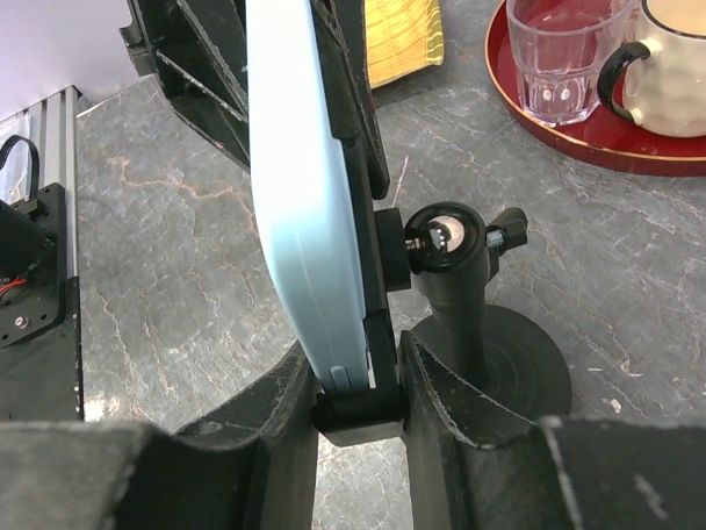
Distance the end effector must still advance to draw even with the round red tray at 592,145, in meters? 0.202m in the pointing direction.
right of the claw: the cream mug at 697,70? Yes.
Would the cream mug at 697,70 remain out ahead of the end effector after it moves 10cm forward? Yes.
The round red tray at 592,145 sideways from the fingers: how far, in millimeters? Looks like 164mm to the right.
